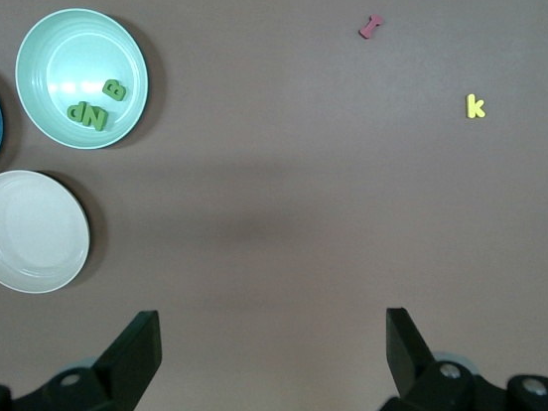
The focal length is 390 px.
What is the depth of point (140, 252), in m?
0.612
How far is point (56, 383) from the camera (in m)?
0.101
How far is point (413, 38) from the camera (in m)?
0.536
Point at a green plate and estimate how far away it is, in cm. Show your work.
Location: (75, 54)
Edge pixels: (81, 9), (81, 148)
Size in pixels = 148 - 9 = 139 px
Real size ~ 19.7 cm
Depth = focal length * real size / size in pixels = 390 * 19.7 / 139 = 55.3 cm
